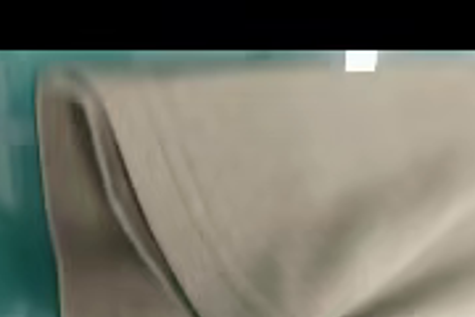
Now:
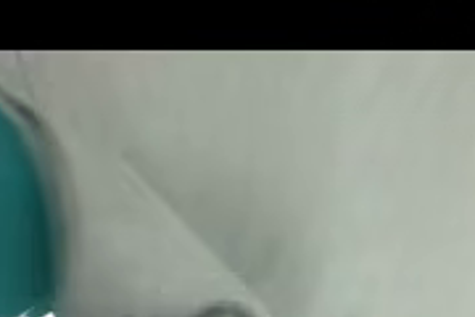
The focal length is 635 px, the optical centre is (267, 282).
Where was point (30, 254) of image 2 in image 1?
out of view
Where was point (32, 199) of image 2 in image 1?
out of view
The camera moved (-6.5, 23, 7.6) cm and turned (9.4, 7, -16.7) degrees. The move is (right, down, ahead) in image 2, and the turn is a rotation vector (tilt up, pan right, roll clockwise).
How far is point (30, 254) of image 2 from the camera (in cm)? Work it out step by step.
In image 1: out of view, so can't triangulate
Depth by eye ≈ 18.0 cm
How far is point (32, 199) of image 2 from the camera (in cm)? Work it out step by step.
In image 1: out of view, so can't triangulate
Depth by eye ≈ 17.5 cm
